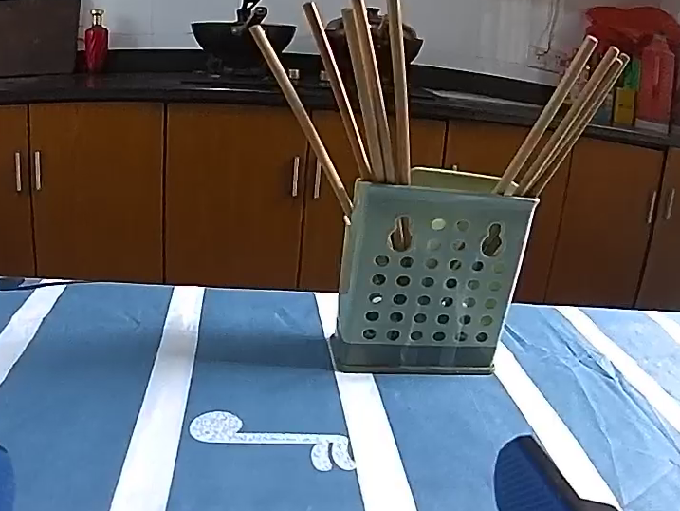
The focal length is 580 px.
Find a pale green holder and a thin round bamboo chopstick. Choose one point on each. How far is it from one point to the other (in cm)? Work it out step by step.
Pale green holder: at (425, 305), depth ≈ 40.5 cm
Thin round bamboo chopstick: at (615, 61), depth ≈ 30.4 cm
Difference in the image plane ≈ 19.3 cm
Depth difference = 40.5 - 30.4 = 10.1 cm
Distance = sqrt(difference in the image plane^2 + depth difference^2) = sqrt(19.3^2 + 10.1^2) = 21.8 cm
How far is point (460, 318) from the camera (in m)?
0.41
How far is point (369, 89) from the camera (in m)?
0.32
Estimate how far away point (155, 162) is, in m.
1.50
